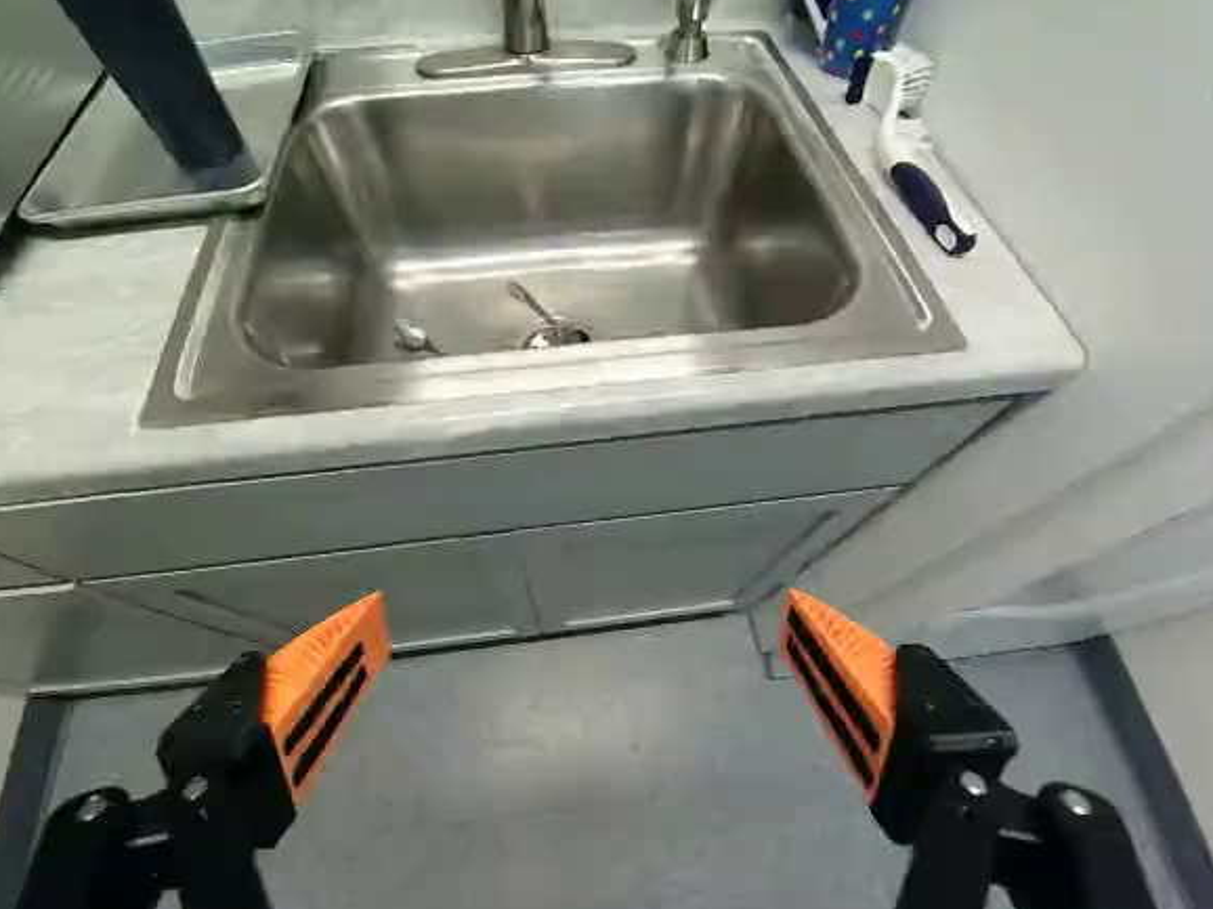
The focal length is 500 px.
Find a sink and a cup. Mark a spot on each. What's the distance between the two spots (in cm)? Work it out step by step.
Sink: at (687, 187), depth ≈ 67.8 cm
Cup: at (152, 74), depth ≈ 42.1 cm
Difference in the image plane ≈ 51.6 cm
Depth difference = 67.8 − 42.1 = 25.7 cm
Total distance = √(difference in the image plane² + depth difference²) = √(51.6² + 25.7²) = 57.6 cm
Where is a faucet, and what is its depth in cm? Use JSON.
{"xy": [523, 13], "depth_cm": 55.4}
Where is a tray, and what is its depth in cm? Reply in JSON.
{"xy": [116, 166], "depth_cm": 49.5}
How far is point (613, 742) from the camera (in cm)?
103.9
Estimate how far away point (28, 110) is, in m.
0.423
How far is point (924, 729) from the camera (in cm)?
10.7
